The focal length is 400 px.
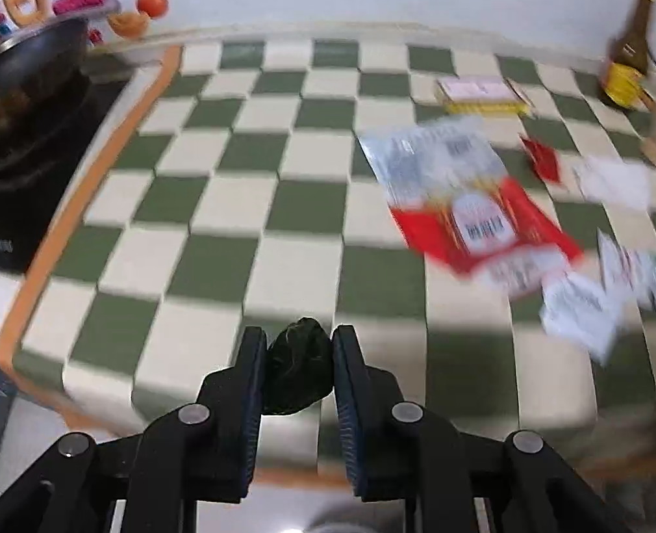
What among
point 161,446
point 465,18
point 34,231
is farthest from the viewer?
point 465,18

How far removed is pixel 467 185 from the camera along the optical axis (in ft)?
1.36

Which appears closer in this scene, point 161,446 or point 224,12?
point 161,446

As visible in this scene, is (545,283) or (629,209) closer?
(545,283)

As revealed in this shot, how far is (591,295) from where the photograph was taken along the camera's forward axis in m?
0.33

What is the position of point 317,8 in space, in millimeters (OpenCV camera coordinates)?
(-9, -416, 549)

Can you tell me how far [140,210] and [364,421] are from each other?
403 millimetres

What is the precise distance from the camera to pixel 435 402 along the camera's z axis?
290 mm

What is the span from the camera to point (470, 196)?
1.334 feet

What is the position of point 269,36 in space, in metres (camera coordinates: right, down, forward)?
(-0.092, -0.384, 0.584)

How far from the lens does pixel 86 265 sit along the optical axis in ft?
1.19

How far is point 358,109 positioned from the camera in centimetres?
49.7

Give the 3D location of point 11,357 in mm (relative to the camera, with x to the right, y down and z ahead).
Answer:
(-316, 102, 301)

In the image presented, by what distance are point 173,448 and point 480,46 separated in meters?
0.72

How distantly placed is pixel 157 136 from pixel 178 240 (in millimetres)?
195

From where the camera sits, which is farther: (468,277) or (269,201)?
(269,201)

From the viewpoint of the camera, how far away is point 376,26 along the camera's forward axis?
0.57 meters

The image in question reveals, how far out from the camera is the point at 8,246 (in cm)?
37.8

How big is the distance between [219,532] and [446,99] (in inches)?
42.92

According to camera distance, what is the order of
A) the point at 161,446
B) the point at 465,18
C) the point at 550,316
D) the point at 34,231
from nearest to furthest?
1. the point at 161,446
2. the point at 550,316
3. the point at 34,231
4. the point at 465,18

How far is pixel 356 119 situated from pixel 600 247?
339mm

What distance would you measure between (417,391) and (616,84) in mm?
580

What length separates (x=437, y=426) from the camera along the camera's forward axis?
0.236 ft
